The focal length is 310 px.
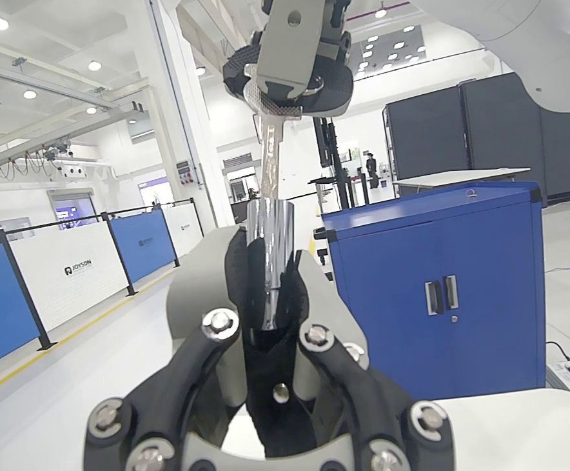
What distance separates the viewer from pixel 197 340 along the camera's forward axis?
0.083 metres

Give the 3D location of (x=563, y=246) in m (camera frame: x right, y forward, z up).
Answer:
(2.348, 2.574, -0.084)

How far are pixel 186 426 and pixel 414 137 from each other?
4508 mm

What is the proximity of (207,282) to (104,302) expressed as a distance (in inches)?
180.90

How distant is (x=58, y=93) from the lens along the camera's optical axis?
15.713ft

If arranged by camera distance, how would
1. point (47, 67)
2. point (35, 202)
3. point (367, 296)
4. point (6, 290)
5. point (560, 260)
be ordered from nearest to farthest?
point (367, 296) < point (560, 260) < point (6, 290) < point (47, 67) < point (35, 202)

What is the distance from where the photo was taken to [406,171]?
13.546 feet

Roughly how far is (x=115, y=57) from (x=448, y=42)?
6391mm

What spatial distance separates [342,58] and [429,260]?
92.2 cm

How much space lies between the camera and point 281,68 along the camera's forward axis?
12.2 centimetres

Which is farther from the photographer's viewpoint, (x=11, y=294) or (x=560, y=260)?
(x=11, y=294)

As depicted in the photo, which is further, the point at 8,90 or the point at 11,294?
the point at 8,90

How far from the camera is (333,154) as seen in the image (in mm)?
2653

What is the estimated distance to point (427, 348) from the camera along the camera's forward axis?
3.316 feet

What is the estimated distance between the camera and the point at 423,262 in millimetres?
956

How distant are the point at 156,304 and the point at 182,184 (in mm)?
3089

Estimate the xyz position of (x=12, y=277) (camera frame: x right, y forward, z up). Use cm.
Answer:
(-251.5, 263.3, -37.3)

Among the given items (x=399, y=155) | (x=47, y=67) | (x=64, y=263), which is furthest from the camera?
(x=47, y=67)

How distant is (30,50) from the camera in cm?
471.2

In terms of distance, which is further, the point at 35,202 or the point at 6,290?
the point at 35,202

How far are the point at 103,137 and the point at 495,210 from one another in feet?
23.440

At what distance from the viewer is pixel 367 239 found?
3.145 feet

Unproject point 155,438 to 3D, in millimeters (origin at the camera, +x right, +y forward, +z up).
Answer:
(-28, 61, -44)
